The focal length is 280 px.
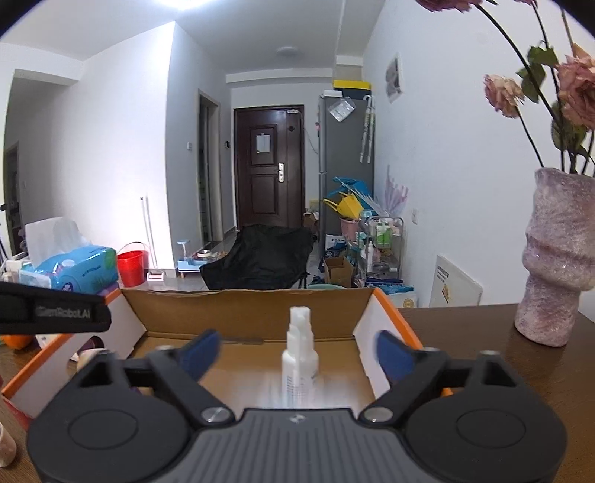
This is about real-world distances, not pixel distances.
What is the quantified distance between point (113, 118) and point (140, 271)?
1.661 metres

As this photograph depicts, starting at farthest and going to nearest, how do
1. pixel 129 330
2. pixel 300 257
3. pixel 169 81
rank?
pixel 169 81 > pixel 300 257 > pixel 129 330

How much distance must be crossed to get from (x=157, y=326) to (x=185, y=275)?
2.479 meters

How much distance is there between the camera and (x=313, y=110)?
12.938 ft

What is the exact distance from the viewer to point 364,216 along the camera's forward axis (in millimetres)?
2065

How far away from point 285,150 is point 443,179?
3.515 meters

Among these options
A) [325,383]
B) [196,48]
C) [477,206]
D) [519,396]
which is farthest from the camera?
[196,48]

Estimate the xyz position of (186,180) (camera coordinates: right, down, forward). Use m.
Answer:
(-1.237, -0.967, 2.763)

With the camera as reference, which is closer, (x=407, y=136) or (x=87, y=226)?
(x=407, y=136)

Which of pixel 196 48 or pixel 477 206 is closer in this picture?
pixel 477 206

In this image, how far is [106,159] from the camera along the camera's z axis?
7.251ft

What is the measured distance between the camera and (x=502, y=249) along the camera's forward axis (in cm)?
73.7

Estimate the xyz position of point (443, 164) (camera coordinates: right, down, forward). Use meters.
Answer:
(0.708, -0.508, 1.157)

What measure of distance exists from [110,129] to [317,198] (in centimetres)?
324.5

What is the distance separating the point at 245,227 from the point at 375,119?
5.958 feet

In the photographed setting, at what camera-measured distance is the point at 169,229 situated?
2.461 m

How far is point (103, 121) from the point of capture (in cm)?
207.7

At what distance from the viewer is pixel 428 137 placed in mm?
1275

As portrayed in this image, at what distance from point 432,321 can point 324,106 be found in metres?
2.708

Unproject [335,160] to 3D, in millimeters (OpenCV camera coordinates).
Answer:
(371, -1095, 2645)

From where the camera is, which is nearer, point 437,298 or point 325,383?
point 325,383

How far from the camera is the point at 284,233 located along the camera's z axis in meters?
1.555

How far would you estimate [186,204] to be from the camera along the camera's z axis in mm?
2840
